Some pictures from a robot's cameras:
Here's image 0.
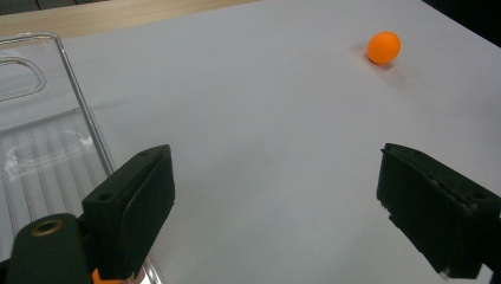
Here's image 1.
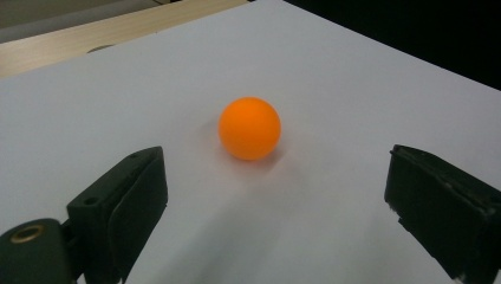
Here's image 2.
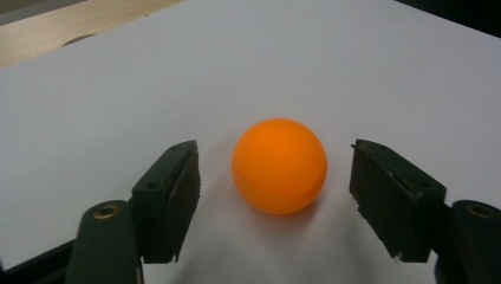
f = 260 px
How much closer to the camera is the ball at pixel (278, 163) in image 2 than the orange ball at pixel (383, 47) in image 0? 23.1 cm
